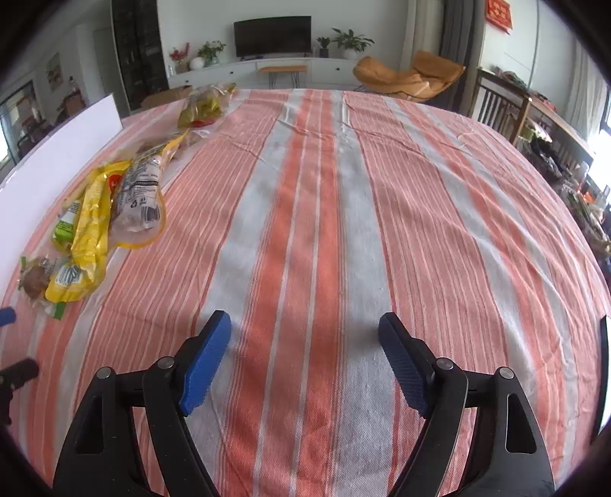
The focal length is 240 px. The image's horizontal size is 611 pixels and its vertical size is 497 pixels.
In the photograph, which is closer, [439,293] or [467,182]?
[439,293]

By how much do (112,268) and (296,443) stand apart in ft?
0.533

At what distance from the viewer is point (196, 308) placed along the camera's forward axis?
11.6 centimetres

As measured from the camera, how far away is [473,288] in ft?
0.395

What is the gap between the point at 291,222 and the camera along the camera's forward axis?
15.5cm

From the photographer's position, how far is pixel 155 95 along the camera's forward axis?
183.5 centimetres

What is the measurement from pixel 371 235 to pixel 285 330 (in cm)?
8.1

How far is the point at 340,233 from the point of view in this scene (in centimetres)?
14.8

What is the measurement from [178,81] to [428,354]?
3.201 metres

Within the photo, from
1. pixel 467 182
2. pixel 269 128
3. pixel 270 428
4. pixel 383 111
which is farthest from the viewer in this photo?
pixel 383 111

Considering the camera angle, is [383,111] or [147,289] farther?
[383,111]

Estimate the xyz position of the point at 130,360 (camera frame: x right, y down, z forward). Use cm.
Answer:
(-9.5, 5.8, 9.4)

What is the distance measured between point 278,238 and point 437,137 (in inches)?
11.04

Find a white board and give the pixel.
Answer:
(57,152)

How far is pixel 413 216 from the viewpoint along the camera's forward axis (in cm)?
15.8

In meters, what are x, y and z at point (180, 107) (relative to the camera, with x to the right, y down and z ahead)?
(-0.260, -0.313, 0.382)

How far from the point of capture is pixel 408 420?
8.0 centimetres

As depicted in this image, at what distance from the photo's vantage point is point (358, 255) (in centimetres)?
13.8
